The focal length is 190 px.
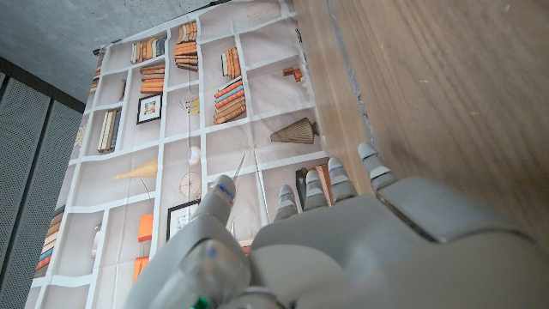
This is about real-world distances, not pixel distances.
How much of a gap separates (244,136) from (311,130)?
0.616ft

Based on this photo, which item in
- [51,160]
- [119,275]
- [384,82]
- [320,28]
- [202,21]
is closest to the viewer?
[384,82]

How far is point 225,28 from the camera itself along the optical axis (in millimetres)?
713

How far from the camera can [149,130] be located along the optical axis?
23.97 inches

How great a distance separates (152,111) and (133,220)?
1.079ft

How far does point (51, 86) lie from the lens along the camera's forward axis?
3.656 feet

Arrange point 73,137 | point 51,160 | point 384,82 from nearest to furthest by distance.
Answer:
point 384,82 < point 51,160 < point 73,137

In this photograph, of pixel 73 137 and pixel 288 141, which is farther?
pixel 73 137

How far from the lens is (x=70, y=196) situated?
57.2 centimetres

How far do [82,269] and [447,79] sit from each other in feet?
2.491

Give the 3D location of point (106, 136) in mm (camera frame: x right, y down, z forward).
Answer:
(-563, -85, 635)

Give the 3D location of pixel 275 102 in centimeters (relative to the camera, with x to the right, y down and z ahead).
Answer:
(0.1, -16.6, 56.4)

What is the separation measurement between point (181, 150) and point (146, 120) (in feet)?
0.618

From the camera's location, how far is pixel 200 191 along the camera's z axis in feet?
1.651

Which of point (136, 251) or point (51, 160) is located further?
point (51, 160)

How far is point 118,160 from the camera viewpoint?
1.928ft

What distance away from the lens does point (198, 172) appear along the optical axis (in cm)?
52.5

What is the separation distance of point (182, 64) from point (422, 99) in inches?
30.01

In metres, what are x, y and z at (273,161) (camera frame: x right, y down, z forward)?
(-0.005, -0.004, 0.501)

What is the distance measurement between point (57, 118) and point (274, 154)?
1.432m

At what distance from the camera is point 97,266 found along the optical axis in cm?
47.9

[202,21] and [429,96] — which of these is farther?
[202,21]

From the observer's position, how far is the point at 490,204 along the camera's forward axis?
103 mm
